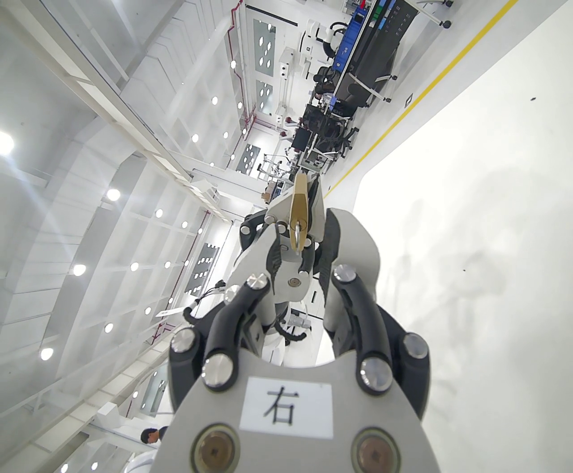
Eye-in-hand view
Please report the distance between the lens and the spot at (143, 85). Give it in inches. Depth: 114.5 inches.
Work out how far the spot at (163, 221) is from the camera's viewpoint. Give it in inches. 188.8 inches or so.
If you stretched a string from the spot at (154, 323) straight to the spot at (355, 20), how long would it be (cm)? Roughly 688.6 centimeters in a straight line.
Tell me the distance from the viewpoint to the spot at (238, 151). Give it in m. It's 5.918 meters away.
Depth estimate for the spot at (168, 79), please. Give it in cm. 326.5 centimeters, roughly.
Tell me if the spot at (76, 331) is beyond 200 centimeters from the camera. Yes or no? yes
